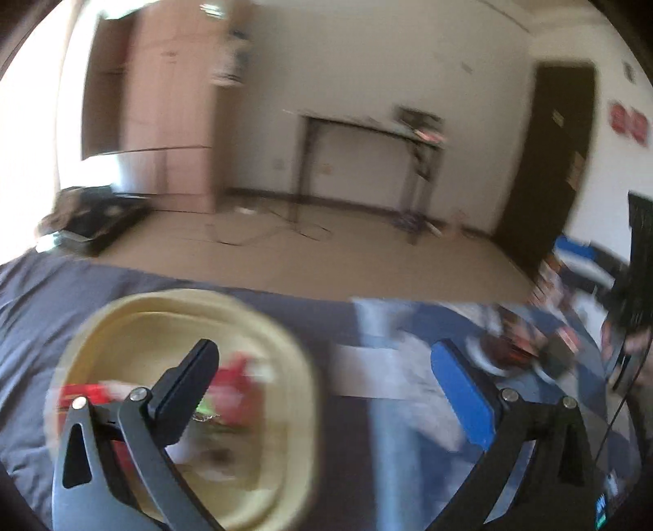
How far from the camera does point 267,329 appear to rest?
0.25 m

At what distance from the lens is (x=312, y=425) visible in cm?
17.4

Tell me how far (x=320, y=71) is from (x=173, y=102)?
1021 millimetres

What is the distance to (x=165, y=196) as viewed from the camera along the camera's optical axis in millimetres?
1407

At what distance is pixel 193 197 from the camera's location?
56.94 inches

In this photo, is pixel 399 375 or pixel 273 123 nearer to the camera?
pixel 399 375

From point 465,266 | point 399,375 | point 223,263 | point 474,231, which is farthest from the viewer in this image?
point 474,231

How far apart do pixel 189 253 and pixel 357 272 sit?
2.863ft

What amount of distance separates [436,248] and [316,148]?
1152 mm

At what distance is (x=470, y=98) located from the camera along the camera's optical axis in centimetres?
141.4

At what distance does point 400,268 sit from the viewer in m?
1.37

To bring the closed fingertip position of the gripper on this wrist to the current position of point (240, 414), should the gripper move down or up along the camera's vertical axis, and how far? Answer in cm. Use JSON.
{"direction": "down", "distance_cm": 9.2}

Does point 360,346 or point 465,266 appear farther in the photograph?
point 465,266

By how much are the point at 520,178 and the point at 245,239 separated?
2256 mm

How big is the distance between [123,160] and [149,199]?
1.253 feet

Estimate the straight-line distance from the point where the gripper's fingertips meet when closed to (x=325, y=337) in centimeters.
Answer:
17.1

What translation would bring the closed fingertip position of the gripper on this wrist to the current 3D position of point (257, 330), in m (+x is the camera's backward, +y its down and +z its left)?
(-0.120, 0.034, 0.069)

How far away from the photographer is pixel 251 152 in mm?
1715

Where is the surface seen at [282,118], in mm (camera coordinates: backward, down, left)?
(-1586, -1058, 297)

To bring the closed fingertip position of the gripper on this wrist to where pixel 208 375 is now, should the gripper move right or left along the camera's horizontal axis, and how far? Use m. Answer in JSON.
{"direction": "left", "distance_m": 0.048}

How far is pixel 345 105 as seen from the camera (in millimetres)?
1535

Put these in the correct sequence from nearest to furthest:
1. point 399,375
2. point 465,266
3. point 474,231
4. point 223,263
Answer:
point 399,375 < point 223,263 < point 465,266 < point 474,231

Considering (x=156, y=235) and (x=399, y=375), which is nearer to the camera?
(x=399, y=375)

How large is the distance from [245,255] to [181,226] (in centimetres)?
52.8

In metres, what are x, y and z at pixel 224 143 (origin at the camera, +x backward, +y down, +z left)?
(-1.491, -0.836, 0.679)

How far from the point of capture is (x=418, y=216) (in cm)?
157.3

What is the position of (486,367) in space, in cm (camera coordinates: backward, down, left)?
(-22.7, 11.8, -18.8)
